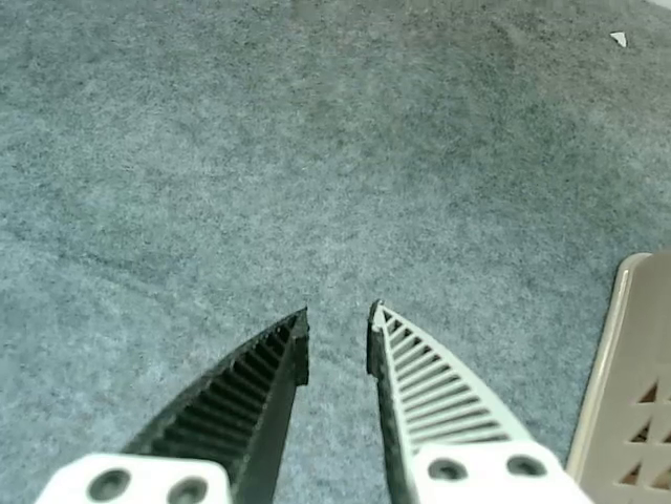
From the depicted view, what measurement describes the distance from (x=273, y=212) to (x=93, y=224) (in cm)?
7.8

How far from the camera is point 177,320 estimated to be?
199mm

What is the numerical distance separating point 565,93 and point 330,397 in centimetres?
21.6

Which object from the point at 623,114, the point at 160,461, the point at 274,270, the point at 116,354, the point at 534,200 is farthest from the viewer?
the point at 623,114

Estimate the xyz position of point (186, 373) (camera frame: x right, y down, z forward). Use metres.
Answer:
(-0.060, 0.049, 0.191)

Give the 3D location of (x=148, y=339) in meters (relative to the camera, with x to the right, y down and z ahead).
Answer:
(-0.076, 0.036, 0.194)

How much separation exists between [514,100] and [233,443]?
0.248m

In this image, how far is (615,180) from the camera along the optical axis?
25.7 cm

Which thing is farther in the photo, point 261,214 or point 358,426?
point 261,214

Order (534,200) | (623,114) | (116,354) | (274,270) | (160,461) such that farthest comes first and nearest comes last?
(623,114)
(534,200)
(274,270)
(116,354)
(160,461)

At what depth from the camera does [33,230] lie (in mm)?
204

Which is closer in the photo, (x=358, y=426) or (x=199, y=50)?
(x=358, y=426)

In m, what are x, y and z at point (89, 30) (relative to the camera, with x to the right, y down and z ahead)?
(-0.126, -0.113, 0.243)

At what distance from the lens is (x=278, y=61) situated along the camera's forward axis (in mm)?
253

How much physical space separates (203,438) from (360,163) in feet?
0.577

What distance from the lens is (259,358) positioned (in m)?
0.110

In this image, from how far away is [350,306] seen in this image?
8.30 inches

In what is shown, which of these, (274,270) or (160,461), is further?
(274,270)

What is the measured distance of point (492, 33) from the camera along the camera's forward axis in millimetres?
282

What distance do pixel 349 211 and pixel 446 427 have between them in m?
0.151

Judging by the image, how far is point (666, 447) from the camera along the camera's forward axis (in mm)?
156

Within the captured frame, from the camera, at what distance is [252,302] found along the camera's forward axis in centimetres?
20.6

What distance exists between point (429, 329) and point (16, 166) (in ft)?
0.653
